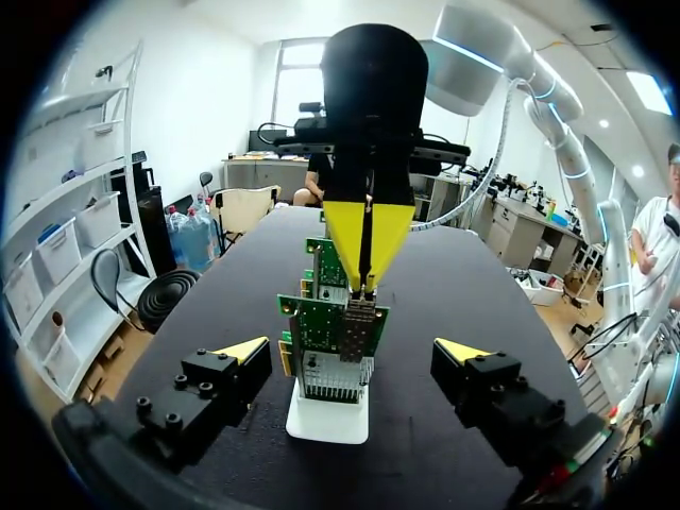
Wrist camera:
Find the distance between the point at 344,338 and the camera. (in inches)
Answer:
The camera is 4.7 in from the point at 344,338.
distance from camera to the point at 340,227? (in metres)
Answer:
Roughly 0.123 m.
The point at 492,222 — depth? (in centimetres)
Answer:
I'd say 185.8 cm.
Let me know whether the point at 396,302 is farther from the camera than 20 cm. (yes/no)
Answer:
Yes.
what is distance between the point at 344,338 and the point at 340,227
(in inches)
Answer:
Approximately 2.4 in.
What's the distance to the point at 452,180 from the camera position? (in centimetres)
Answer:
Depth: 230.6 cm.
